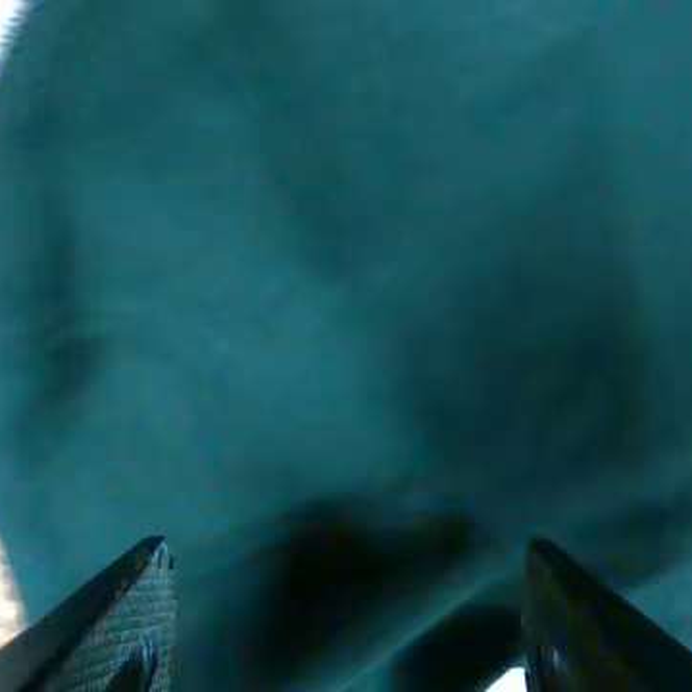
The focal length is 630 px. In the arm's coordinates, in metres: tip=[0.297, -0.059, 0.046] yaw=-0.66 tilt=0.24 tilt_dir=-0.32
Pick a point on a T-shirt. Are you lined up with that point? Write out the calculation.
T-shirt: at (448, 277)
Spot straight below the gripper: (295, 399)
Error right in the picture ≈ 0.037 m
Error up in the picture ≈ 0.029 m
Picture right, in the arm's axes = (cos(yaw), sin(yaw)) = (cos(-0.66), sin(-0.66)) = (0.790, -0.613)
Picture up, in the arm's axes = (-sin(yaw), cos(yaw)) = (0.613, 0.790)
Move = error right × picture right + error up × picture up = 0.037 × (0.790, -0.613) + 0.029 × (0.613, 0.790) = (0.047, 0.000) m
Goal = tip + move = (0.297, -0.059) + (0.047, 0.000) = (0.344, -0.059) m
Distance to move = √(0.047² + 0.000²) = 0.047 m
Lined up (within 0.02 m)? 0.047 ≥ 0.02, so no
